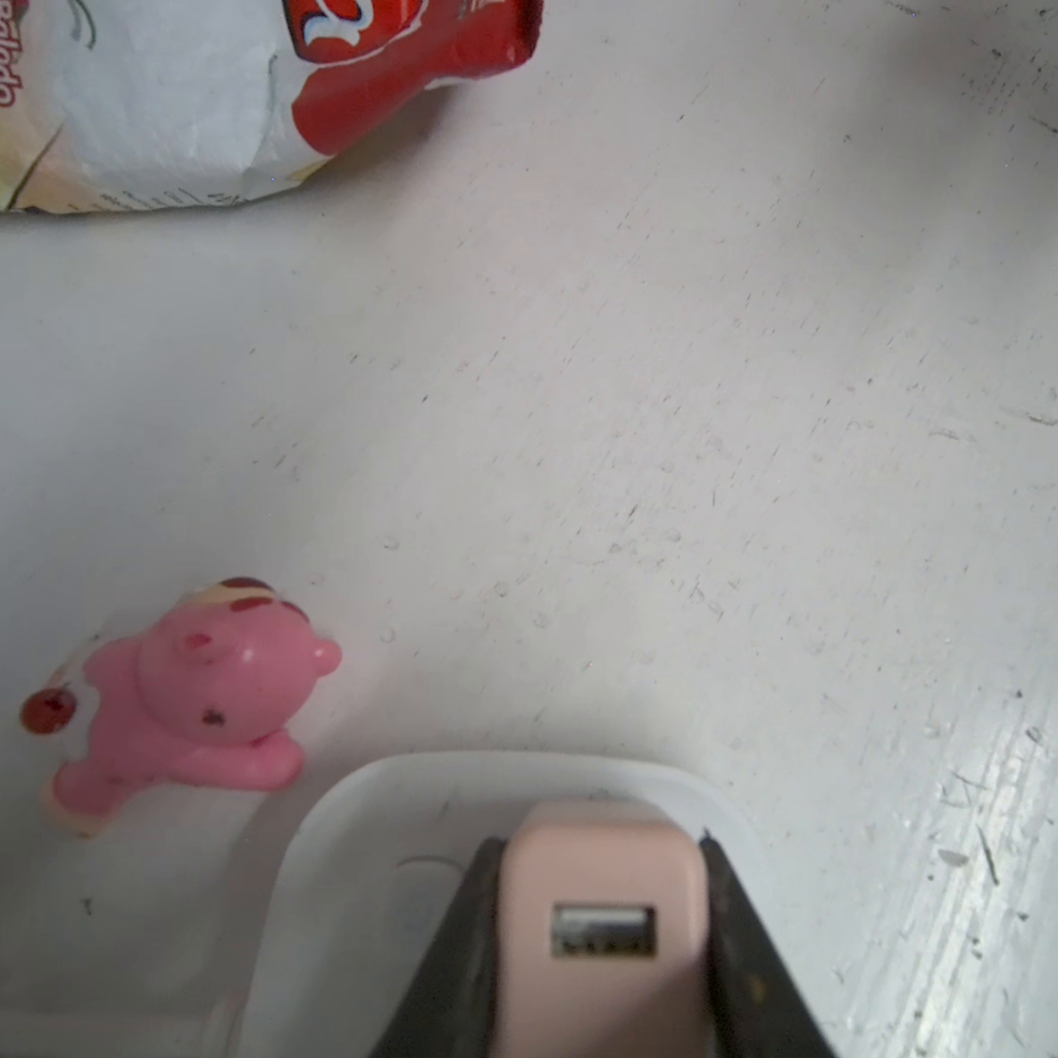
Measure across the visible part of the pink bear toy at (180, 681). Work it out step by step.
Physical size ≈ 3.8 cm
Edge pixels: (164, 615), (206, 785)
Size in the image = sqrt((206 - 164)^2 + (785 - 615)^2) = 175 px
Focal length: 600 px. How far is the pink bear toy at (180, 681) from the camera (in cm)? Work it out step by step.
Depth = focal length * physical size / size in the image = 600 * 3.8 / 175 = 13.0 cm
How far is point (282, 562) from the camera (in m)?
0.166
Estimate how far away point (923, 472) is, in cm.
17.7
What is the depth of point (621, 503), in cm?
17.2
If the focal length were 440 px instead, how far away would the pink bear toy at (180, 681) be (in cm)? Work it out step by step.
Depth = focal length * physical size / size in the image = 440 * 3.8 / 175 = 9.6 cm
